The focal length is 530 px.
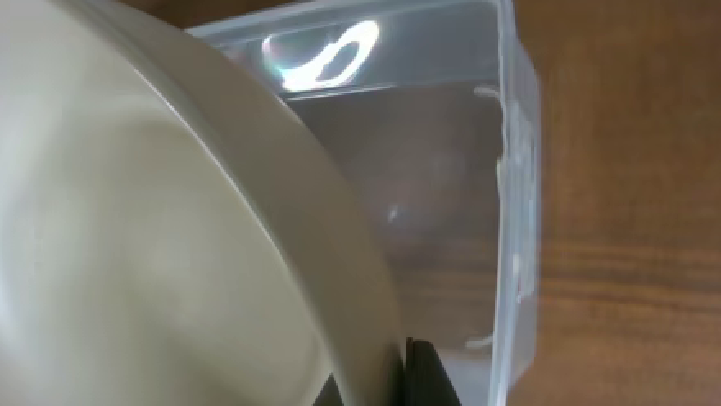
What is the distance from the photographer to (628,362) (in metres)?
0.26

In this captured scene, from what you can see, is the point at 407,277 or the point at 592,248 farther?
the point at 407,277

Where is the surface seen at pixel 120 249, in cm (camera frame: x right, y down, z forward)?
(-7.1, 1.4, 16.0)

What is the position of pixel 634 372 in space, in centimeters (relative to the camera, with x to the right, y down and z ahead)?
(13.1, 8.1, 25.3)

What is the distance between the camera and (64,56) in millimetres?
134

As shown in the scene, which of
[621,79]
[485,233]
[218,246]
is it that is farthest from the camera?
[485,233]

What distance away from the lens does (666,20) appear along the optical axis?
0.26 m

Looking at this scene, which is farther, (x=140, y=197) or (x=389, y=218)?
(x=389, y=218)

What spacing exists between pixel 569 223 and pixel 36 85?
23.9cm

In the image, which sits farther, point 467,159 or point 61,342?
point 467,159

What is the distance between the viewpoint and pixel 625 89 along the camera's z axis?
0.868 feet

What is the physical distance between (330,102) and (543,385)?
219 millimetres

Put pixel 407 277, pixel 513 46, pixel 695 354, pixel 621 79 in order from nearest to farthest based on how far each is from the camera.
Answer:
pixel 513 46 → pixel 695 354 → pixel 621 79 → pixel 407 277

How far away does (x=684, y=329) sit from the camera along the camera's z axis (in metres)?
0.24

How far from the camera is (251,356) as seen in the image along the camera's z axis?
0.498ft

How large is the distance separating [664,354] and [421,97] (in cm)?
19.0

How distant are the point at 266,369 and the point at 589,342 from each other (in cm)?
18.2

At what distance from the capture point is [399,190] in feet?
1.09

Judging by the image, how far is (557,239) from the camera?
276mm

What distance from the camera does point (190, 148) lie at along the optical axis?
0.472 feet

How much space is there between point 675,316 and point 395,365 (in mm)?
214

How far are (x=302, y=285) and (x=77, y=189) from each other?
0.11 m

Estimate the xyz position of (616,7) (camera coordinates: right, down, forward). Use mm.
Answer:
(134, -103, 269)
